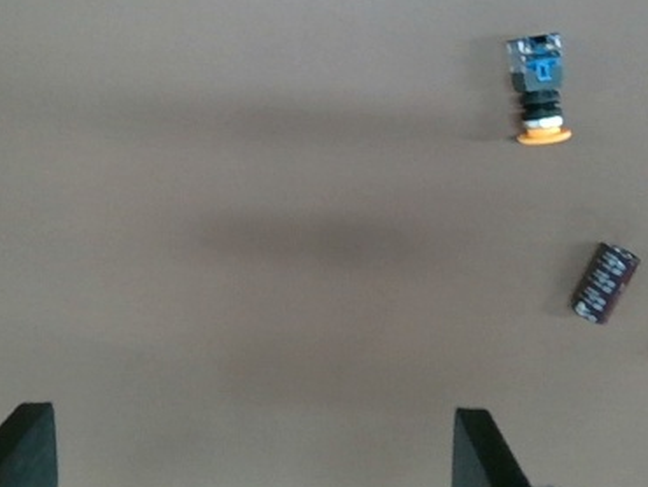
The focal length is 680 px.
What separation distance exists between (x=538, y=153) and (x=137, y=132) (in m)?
0.32

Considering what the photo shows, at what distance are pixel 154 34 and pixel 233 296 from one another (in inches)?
8.94

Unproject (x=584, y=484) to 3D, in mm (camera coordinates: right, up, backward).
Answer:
(240, -221, -655)

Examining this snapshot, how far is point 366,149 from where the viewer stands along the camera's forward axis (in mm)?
541

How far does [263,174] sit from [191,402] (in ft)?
0.73

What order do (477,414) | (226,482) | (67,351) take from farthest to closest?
(226,482), (67,351), (477,414)

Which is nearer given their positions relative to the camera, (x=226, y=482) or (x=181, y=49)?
(x=181, y=49)

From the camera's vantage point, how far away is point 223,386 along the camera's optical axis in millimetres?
616

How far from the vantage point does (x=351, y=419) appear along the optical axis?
2.065ft

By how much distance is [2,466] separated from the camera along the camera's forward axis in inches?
4.95

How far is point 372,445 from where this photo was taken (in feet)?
2.10

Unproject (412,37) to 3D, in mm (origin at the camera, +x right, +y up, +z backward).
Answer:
(68, 158, -510)

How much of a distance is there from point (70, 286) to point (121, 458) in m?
0.17

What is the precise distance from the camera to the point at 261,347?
0.60m

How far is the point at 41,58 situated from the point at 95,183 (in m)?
0.11

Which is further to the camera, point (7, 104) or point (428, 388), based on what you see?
point (428, 388)

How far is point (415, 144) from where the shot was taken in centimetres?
54.0

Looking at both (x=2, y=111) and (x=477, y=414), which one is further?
(x=2, y=111)

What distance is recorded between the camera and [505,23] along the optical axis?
507 mm

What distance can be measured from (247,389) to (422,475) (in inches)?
7.21

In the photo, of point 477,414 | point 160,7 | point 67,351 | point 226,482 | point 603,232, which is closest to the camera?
point 477,414

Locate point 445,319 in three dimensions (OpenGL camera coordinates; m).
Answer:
(0.104, -0.064, -0.595)

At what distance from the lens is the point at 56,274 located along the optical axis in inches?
22.74
